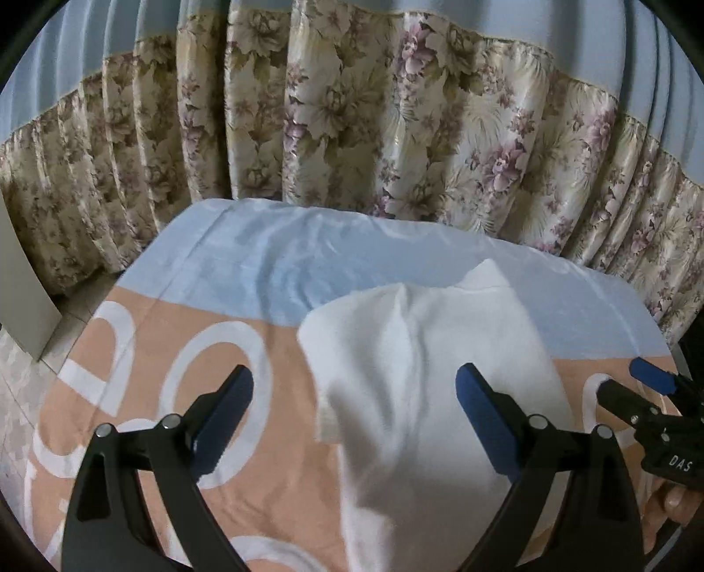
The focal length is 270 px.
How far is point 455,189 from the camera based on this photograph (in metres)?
0.586

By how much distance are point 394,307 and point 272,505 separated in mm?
179

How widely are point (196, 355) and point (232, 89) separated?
0.517 metres

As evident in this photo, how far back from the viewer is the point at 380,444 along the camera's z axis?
13.4cm

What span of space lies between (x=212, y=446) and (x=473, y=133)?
0.649 m

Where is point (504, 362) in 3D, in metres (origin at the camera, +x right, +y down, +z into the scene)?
(0.118, 0.057, 0.181)

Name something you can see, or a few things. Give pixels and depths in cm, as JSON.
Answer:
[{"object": "peach-and-pale-blue printed bedsheet", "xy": [247, 273], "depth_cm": 29.1}, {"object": "small soft garment", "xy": [423, 396], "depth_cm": 15.9}, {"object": "flowered curtain", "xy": [396, 132], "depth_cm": 47.7}]

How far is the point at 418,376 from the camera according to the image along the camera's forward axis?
16.8 centimetres

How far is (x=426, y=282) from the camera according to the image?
0.316 metres

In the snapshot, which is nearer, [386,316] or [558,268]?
[386,316]

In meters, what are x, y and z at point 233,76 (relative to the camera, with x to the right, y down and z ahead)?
(-0.240, -0.429, 0.381)

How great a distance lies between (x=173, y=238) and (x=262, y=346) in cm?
23.1

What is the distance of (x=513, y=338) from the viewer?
0.197 meters

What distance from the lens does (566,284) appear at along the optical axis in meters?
0.357

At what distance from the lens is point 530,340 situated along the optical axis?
19.2 cm

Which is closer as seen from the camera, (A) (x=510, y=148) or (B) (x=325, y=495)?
(B) (x=325, y=495)

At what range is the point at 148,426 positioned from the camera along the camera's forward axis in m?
0.152

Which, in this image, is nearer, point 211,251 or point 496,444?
point 496,444
